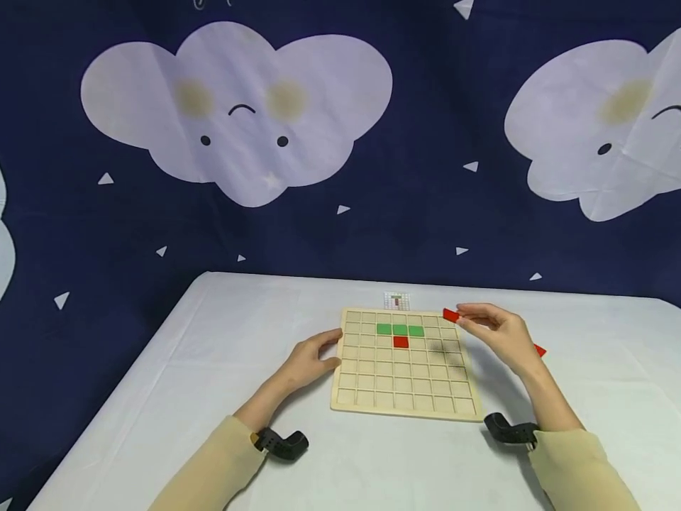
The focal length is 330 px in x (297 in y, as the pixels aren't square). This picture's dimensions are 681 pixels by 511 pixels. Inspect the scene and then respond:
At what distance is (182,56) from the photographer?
1.513 ft

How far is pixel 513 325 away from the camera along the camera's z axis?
462mm

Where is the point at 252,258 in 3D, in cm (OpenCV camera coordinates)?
(-19.6, 0.7, 73.5)

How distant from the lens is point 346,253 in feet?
2.29

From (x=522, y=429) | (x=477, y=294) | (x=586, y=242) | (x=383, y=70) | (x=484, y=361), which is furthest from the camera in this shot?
(x=477, y=294)

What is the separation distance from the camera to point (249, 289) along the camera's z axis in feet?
2.35

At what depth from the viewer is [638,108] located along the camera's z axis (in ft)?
1.56

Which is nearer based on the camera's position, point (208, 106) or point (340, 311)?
point (208, 106)

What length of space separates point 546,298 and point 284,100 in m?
0.67

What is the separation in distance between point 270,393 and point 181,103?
19.37 inches

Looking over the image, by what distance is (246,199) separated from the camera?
0.62 m

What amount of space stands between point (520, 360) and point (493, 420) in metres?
0.10

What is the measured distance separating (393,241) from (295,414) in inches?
15.09

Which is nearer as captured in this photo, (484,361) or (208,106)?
(208,106)

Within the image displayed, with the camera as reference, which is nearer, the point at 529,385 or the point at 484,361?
the point at 529,385

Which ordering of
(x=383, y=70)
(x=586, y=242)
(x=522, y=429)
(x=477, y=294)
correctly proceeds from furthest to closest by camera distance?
1. (x=477, y=294)
2. (x=586, y=242)
3. (x=383, y=70)
4. (x=522, y=429)

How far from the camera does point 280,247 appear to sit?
0.70 metres

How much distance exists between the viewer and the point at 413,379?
53.1cm

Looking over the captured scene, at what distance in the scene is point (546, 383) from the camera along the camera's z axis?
0.41m

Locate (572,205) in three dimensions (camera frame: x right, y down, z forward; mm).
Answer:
(385, -92, 563)

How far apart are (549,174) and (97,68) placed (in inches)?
26.66

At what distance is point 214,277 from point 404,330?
437 mm

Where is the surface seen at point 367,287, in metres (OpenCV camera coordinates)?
(0.059, 0.077, 0.727)
